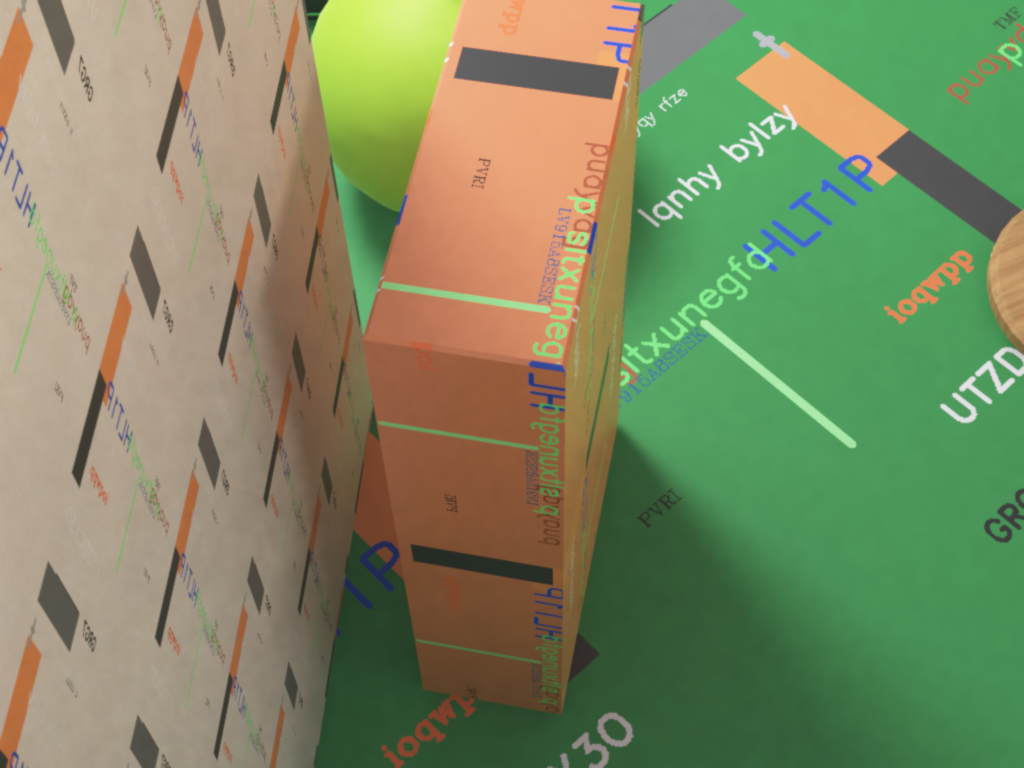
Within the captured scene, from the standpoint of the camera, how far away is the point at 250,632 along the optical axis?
33.3cm

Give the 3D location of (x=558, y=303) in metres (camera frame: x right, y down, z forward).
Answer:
(0.008, -0.014, 0.294)

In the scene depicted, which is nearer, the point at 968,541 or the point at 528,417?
the point at 528,417

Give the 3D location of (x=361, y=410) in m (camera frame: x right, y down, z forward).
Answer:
(-0.041, 0.007, 0.456)

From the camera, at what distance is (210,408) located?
0.29m

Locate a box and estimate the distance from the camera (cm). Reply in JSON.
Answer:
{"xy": [509, 339], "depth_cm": 29.0}

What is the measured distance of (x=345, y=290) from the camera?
417 mm

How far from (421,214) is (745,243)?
0.718ft

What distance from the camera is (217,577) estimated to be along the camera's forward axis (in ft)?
0.99

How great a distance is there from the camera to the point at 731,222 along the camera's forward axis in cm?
51.0

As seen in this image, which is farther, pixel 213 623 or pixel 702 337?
pixel 702 337

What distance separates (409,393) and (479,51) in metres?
0.07

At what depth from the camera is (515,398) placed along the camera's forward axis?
0.978 ft

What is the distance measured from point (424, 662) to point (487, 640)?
2.7 cm

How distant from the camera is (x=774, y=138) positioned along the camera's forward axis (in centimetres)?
52.7

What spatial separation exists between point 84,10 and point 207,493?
10.4 cm

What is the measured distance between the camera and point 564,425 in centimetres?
30.3

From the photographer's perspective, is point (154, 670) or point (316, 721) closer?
point (154, 670)
